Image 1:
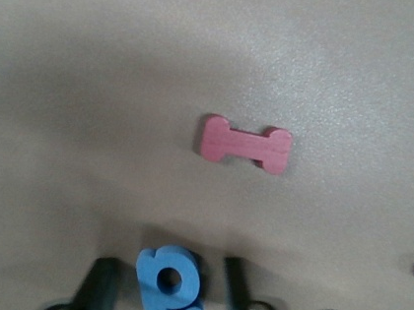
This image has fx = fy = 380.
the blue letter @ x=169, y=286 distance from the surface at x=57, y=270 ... 46 millimeters
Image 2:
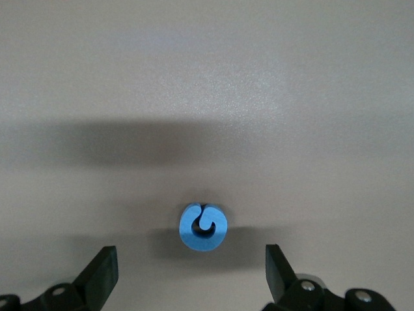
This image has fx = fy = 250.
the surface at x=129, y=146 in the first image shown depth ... 146 millimeters
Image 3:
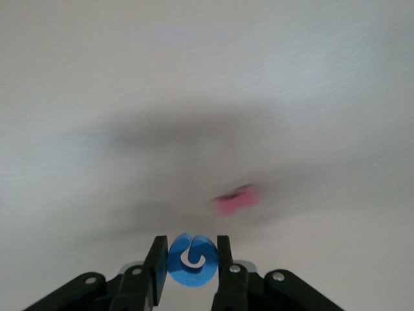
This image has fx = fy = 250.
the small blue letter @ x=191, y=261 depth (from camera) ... 146 millimeters
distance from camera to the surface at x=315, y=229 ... 203 millimeters
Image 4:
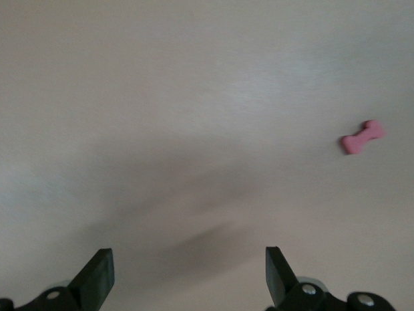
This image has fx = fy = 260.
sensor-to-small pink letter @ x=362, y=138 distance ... 216 millimeters
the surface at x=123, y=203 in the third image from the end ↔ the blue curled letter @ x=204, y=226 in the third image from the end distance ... 54 millimeters
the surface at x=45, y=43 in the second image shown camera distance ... 147 millimeters
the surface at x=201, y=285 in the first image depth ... 158 millimeters
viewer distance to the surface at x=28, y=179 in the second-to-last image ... 216 millimeters
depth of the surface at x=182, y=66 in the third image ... 187 millimeters
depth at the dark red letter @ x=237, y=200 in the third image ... 204 millimeters
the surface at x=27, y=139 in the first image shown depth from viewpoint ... 144 millimeters
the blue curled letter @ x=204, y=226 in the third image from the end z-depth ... 160 millimeters
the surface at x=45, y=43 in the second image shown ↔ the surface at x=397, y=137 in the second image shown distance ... 232 millimeters
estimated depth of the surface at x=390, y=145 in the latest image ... 222 millimeters
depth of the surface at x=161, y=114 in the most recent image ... 213 millimeters
